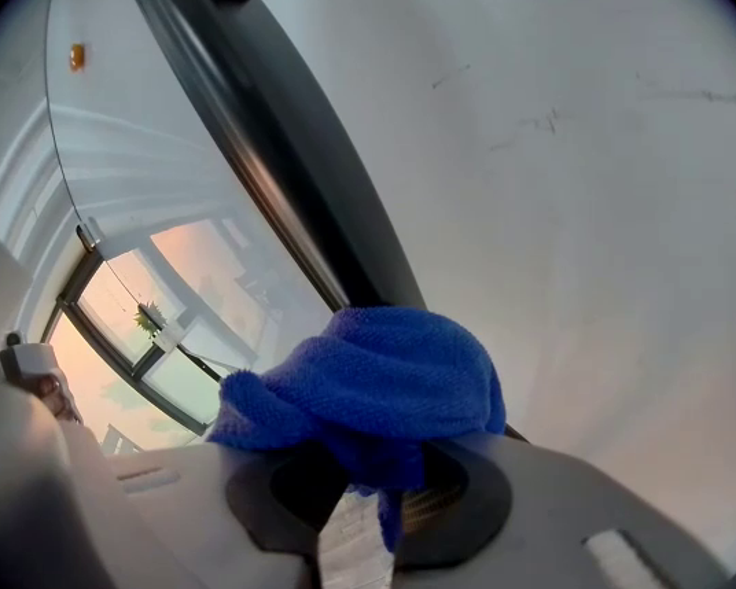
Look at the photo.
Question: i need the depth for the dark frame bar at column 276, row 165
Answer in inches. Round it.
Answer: Roughly 3 in from the viewpoint.

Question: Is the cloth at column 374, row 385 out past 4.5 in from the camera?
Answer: no

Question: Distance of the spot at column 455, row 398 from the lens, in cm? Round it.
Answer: Its depth is about 8 cm.

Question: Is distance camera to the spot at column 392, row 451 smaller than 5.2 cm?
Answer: no

